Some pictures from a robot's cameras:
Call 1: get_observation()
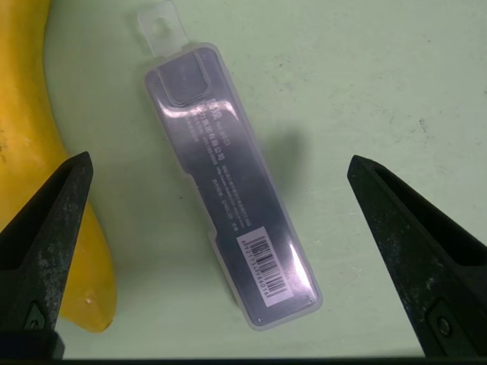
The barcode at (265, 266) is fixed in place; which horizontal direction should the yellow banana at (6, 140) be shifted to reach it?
right
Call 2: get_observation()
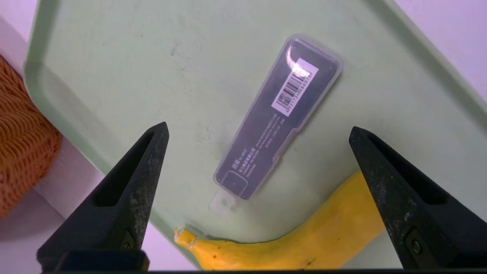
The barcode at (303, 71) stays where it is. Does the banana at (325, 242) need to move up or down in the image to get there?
up
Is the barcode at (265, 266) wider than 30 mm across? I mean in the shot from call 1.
No.
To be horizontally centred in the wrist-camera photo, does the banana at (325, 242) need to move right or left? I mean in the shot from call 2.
left
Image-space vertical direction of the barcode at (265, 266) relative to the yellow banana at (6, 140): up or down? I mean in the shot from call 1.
down
